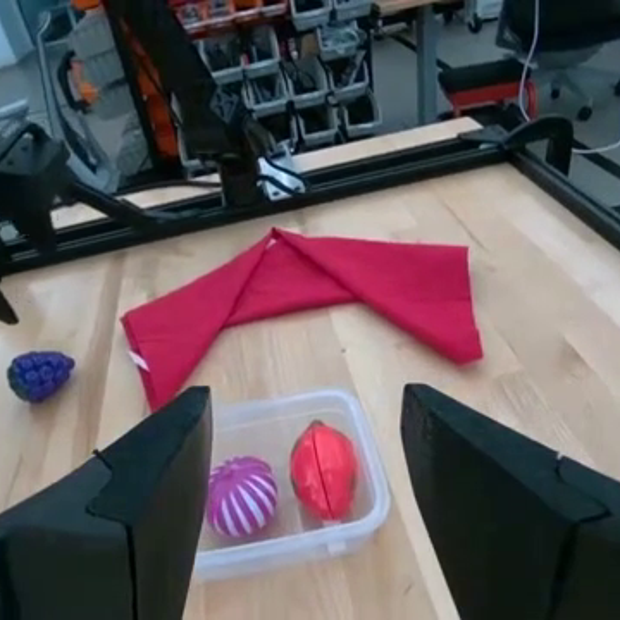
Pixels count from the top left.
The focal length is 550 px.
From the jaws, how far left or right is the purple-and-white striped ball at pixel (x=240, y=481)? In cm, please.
Roughly 1.9 centimeters to the left.
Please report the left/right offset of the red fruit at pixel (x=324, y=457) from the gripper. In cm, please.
Just about 3.9 centimeters to the right.
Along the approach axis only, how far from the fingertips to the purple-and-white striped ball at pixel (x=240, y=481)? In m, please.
0.215 meters or so.
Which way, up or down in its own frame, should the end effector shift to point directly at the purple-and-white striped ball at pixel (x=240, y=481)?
It's down in the gripper's frame.
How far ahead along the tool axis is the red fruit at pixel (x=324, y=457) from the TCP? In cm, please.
22.3 centimeters or so.
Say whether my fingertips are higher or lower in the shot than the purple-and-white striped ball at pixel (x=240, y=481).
In the shot, the fingertips appear higher than the purple-and-white striped ball at pixel (x=240, y=481).
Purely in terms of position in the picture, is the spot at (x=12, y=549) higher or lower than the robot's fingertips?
In the picture, the spot at (x=12, y=549) appears lower than the robot's fingertips.
